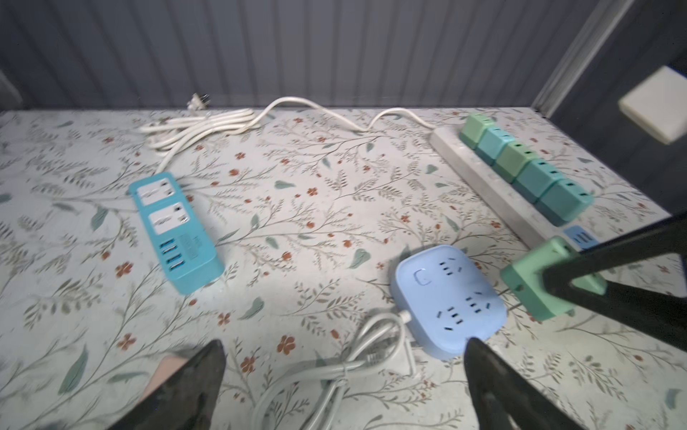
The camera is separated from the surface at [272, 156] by 41 cm.
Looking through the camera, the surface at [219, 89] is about 50 cm away.
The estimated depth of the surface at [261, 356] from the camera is 23 cm.
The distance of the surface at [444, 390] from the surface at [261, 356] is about 17 cm.
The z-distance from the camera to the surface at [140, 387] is 20 cm.
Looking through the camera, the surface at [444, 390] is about 22 cm away.
